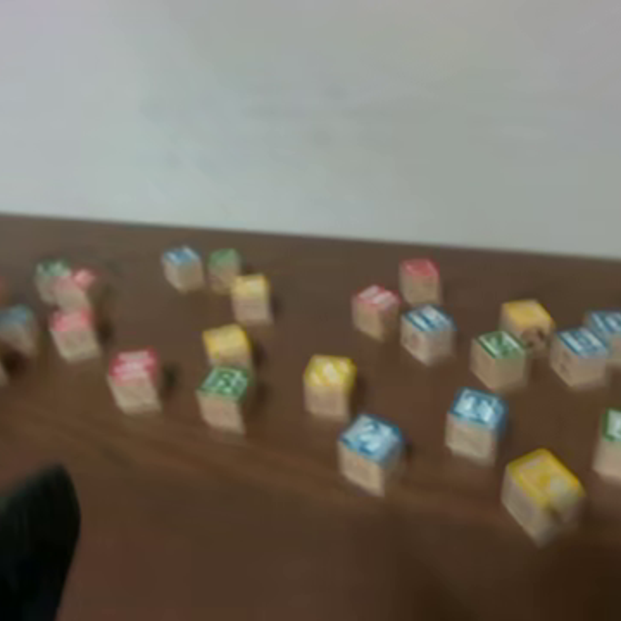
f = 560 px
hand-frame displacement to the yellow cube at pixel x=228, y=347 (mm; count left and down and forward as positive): (96, 133, 304)
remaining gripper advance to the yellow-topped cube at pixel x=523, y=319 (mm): 322
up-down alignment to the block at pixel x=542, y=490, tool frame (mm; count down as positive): 144
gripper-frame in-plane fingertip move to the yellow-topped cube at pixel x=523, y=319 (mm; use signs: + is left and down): (-132, 118)
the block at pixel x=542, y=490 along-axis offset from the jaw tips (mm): 162
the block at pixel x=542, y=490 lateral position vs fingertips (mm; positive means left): -102
